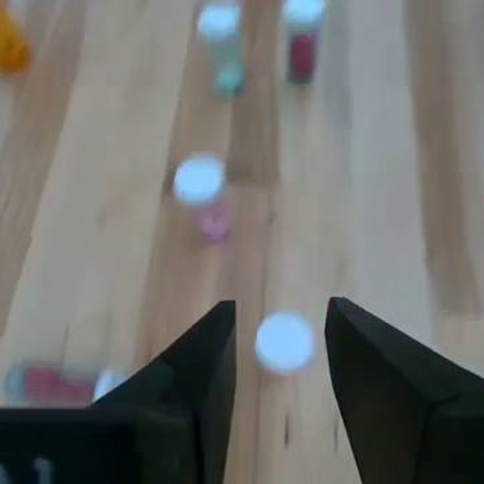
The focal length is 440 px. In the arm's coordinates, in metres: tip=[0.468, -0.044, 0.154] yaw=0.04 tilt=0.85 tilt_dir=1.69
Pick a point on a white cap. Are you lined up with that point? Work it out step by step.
White cap: pixel (284, 335)
Spot straight below the gripper: (281, 405)
Gap right in the image: about 0.002 m
Gap up in the image: about 0.022 m
Image right, in the arm's axes = (cos(yaw), sin(yaw)) = (cos(0.04), sin(0.04)) = (0.999, 0.040)
Image up, in the arm's axes = (-sin(yaw), cos(yaw)) = (-0.040, 0.999)
Move = gap right * image right + gap up * image up = 0.002 * (0.999, 0.040) + 0.022 * (-0.040, 0.999) = (0.001, 0.022) m
Goal = tip + move = (0.468, -0.044) + (0.001, 0.022) = (0.469, -0.022) m
Length of the move = sqrt(0.001^2 + 0.022^2) = 0.022 m
Lined up (within 0.02 m)? 0.022 >= 0.02, so no
